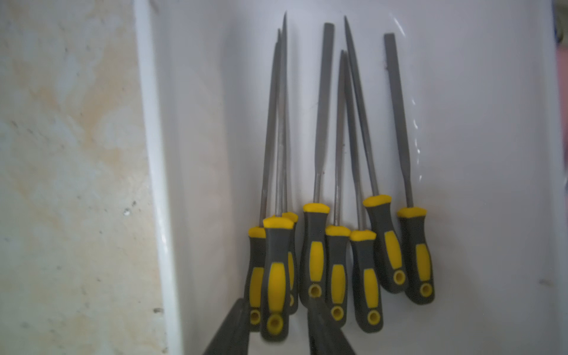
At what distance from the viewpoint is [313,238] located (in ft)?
0.394

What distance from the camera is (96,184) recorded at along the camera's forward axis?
0.129 meters

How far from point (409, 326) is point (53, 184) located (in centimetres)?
24.8

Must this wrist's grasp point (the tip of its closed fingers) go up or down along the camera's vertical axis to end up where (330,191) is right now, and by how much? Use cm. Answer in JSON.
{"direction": "up", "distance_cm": 4.6}

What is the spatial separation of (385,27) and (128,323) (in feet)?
0.836

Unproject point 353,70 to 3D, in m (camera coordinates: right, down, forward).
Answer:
(0.051, -0.073, 0.137)

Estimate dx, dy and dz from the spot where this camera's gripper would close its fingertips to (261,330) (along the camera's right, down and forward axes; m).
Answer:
(-0.010, 0.015, 0.001)

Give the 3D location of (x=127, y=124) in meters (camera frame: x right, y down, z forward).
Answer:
(-0.100, -0.037, 0.131)

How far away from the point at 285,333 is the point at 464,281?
12.6 centimetres

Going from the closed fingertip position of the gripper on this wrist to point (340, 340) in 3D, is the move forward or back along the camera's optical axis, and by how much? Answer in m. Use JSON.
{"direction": "back", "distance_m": 0.030}

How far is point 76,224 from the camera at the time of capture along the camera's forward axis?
0.128m

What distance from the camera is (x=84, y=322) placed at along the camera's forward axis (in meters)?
0.128

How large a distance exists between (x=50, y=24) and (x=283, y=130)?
162mm

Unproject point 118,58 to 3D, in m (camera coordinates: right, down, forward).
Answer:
(-0.106, -0.077, 0.130)

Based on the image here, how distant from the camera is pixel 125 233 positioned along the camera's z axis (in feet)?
0.427

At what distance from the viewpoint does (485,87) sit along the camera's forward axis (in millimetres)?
115

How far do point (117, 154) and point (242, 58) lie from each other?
0.101m

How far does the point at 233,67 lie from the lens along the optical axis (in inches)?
5.14

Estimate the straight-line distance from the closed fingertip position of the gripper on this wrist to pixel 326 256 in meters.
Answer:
0.040

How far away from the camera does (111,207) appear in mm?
129

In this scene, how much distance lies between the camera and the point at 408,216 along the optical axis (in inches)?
5.01
